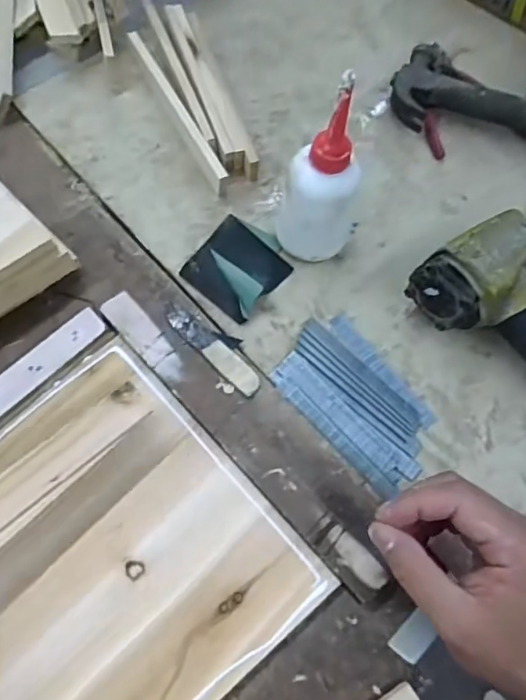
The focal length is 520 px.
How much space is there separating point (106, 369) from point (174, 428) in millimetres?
71

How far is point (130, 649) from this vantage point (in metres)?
0.328

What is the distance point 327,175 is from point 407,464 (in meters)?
0.223

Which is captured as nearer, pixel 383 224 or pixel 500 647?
pixel 500 647

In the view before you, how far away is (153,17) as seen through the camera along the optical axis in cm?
53.4

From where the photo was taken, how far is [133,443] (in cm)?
37.3

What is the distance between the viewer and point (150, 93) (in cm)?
52.2

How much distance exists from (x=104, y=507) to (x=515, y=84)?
58.8 centimetres

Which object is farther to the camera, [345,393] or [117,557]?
[345,393]

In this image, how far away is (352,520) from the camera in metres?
0.379

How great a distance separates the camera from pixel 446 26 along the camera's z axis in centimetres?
57.9

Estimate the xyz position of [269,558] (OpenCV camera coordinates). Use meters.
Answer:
(0.004, 0.140, 0.354)

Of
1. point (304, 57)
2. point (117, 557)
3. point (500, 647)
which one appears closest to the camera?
point (500, 647)

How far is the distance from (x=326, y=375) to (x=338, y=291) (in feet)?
0.262

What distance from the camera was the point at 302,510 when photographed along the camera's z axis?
36.2cm

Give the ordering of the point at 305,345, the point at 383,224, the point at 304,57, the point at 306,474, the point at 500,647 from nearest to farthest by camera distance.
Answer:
the point at 500,647
the point at 306,474
the point at 305,345
the point at 383,224
the point at 304,57

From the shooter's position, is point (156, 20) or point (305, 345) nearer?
point (305, 345)

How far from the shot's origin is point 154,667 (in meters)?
0.325

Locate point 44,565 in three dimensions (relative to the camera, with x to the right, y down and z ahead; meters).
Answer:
(-0.143, 0.140, 0.339)

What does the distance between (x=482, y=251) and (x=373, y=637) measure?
284mm

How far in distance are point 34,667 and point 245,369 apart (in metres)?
0.237

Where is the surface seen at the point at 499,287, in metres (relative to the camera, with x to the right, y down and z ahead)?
(0.173, -0.046, 0.389)

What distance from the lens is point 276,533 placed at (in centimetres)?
35.9
